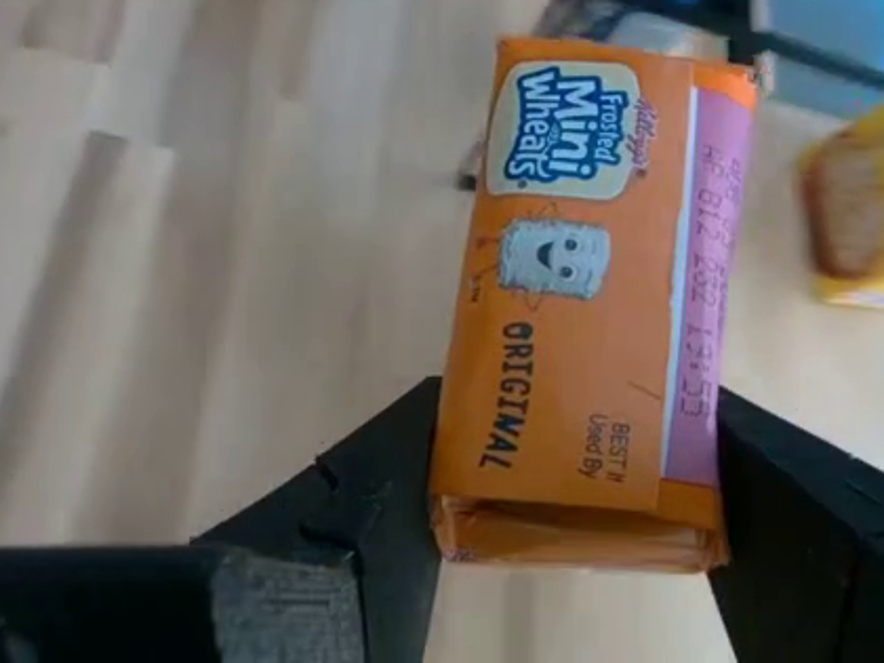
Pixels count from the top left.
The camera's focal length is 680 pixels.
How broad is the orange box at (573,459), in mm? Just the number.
34

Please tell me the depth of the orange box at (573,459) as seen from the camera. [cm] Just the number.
8.0

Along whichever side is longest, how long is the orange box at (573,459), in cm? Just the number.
7.2

